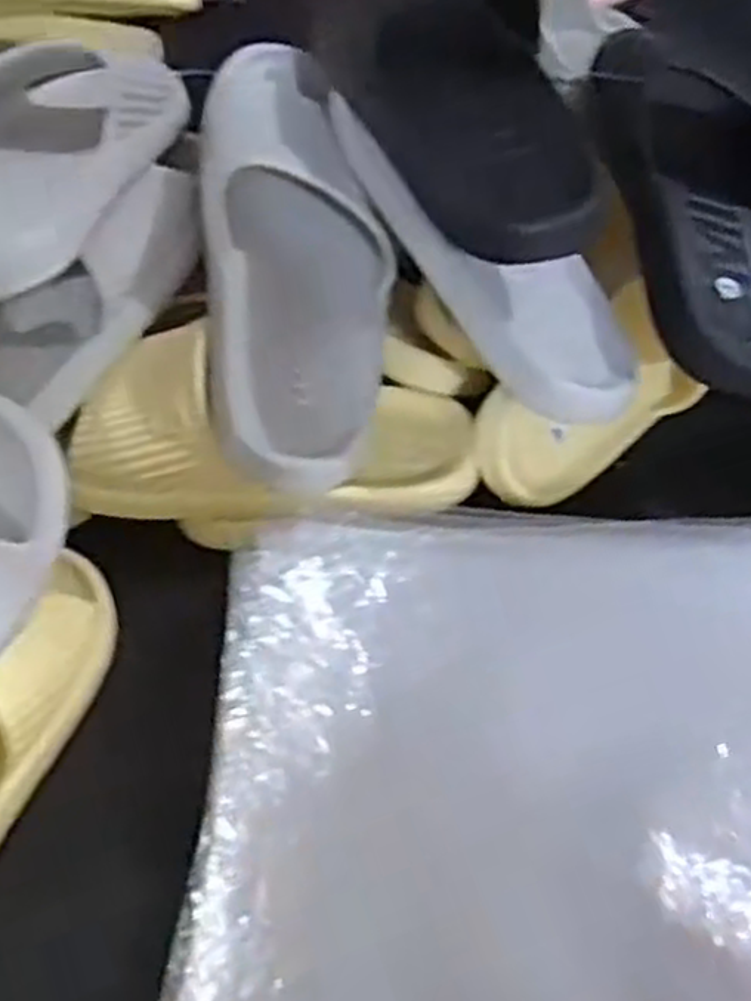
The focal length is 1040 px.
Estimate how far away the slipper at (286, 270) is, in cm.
57.4
